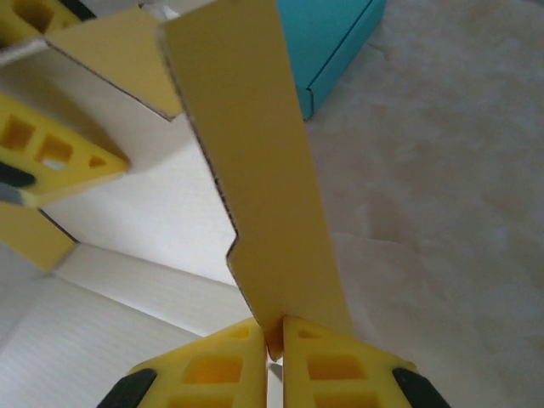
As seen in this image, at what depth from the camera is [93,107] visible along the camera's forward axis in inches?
4.30

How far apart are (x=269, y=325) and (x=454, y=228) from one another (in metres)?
0.180

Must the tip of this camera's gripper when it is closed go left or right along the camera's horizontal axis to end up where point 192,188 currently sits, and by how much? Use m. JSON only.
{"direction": "left", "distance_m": 0.033}

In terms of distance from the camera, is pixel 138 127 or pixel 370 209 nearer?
pixel 138 127

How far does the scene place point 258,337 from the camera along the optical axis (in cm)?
7.7

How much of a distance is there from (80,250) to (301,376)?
24.9cm

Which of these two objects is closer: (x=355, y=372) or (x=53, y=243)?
(x=355, y=372)

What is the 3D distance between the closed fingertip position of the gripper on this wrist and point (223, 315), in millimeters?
132

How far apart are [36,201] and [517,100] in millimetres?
311

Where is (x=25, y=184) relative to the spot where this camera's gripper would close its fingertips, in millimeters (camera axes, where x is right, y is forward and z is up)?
(-79, 12, 43)

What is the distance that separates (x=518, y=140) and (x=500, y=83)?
54 millimetres

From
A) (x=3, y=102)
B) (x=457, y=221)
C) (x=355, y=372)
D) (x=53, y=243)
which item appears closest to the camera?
(x=355, y=372)

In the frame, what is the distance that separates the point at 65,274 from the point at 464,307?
0.906 ft

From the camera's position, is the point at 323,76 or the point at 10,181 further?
the point at 323,76

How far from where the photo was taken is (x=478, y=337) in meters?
0.191

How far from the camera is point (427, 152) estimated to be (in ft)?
0.804

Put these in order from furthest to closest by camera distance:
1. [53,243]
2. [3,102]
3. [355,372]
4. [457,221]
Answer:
[53,243] → [457,221] → [3,102] → [355,372]

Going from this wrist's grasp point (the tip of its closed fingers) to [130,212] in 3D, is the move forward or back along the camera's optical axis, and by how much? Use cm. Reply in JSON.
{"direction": "forward", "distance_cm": 8.7}

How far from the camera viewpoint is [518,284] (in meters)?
0.199

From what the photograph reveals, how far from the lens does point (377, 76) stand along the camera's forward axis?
28.2 cm

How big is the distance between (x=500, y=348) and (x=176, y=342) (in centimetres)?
19.3

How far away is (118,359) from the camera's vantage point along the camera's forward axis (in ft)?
0.714

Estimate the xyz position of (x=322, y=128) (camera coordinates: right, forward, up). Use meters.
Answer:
(0.040, 0.269, 0.063)

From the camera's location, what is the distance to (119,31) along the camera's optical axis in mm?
81

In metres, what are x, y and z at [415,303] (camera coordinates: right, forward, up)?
(0.088, 0.204, -0.059)

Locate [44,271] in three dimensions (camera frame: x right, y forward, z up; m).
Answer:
(-0.175, 0.255, -0.049)

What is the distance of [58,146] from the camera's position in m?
0.115
